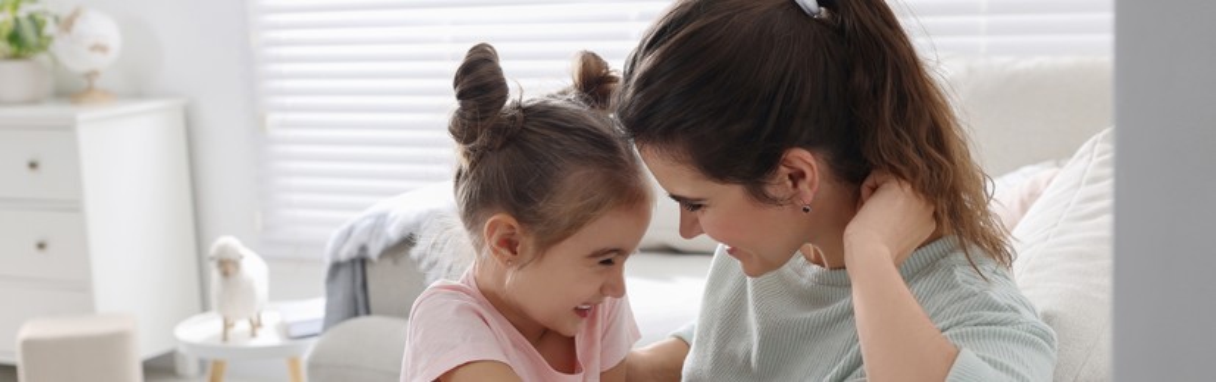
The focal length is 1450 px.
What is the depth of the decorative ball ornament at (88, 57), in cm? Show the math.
Edges: (84, 6), (84, 103)
Real span ≈ 24.7 cm
Span in the image = 103 - 6 = 97 px
Distance from the camera = focal length * real span / span in the image = 1450 * 24.7 / 97 = 369.2 cm
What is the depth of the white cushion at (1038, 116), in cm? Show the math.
Edges: (946, 85), (1113, 85)
Real span ≈ 30.6 cm
Span in the image = 1113 - 946 = 167 px
Distance from the camera = focal length * real span / span in the image = 1450 * 30.6 / 167 = 265.7 cm
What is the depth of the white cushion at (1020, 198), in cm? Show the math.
Edges: (1056, 161), (1003, 226)
Real span ≈ 12.0 cm
Span in the image = sqrt((1056 - 1003)^2 + (226 - 161)^2) = 84 px
Distance from the camera = focal length * real span / span in the image = 1450 * 12.0 / 84 = 207.1 cm
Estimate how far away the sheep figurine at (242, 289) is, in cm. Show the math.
Edges: (220, 236), (227, 341)
Real span ≈ 22.4 cm
Span in the image = sqrt((227 - 220)^2 + (341 - 236)^2) = 105 px
Distance from the camera = focal length * real span / span in the image = 1450 * 22.4 / 105 = 309.3 cm
